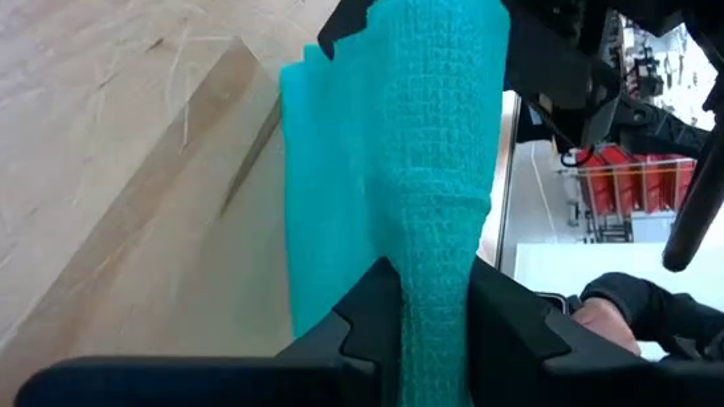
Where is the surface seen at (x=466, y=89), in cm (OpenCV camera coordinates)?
(2.1, -2.3, 8.7)

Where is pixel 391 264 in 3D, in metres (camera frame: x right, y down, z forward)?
(0.007, 0.013, 0.093)

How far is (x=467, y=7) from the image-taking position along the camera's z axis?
0.087 metres

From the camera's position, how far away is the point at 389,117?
8.9cm

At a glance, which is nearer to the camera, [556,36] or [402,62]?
[402,62]

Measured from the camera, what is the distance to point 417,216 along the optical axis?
8.5 centimetres

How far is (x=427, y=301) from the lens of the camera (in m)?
0.083

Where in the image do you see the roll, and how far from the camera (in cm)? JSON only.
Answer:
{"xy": [418, 153], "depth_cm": 8.6}

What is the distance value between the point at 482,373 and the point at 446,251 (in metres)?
0.023

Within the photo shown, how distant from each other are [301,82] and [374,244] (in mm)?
61

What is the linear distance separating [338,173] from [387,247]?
3.3 centimetres

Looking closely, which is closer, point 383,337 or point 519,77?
point 383,337

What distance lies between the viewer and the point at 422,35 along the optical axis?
0.087 m

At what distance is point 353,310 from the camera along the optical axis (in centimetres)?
7.2

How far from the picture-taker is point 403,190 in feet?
0.283

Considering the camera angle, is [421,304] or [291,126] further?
[291,126]

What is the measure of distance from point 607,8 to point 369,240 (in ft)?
0.408

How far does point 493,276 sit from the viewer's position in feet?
0.282
